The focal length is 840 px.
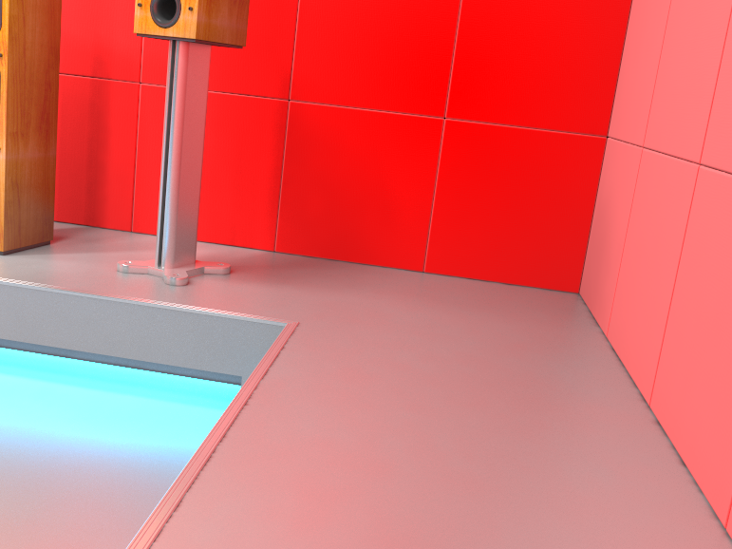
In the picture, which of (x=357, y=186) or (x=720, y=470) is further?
(x=357, y=186)

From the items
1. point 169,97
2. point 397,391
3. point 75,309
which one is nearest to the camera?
point 397,391

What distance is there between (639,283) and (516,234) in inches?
30.0

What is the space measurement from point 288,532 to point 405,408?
0.52 meters

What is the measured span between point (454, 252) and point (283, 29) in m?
0.89

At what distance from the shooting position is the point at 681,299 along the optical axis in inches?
64.7

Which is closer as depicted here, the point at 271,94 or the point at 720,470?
the point at 720,470

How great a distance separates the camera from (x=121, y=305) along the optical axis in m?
2.05

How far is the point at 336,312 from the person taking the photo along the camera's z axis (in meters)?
2.17

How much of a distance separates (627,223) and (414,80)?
2.74 feet

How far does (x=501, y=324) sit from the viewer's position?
226cm

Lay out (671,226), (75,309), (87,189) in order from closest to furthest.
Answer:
(671,226), (75,309), (87,189)

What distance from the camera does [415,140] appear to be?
268 centimetres

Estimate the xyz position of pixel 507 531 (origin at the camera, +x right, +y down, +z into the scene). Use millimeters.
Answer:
(197, 358, 1187)

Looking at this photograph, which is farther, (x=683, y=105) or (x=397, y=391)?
(x=683, y=105)

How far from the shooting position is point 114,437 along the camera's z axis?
1.87m

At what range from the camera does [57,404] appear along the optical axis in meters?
2.00

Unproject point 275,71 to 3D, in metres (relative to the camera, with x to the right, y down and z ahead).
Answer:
(-0.29, -0.65, 2.68)

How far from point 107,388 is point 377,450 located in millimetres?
1010

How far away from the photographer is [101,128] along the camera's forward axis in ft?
9.10

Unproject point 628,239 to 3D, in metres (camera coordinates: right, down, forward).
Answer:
(0.66, -0.09, 2.15)

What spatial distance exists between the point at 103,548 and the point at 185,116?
1.20 meters

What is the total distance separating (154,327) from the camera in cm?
206
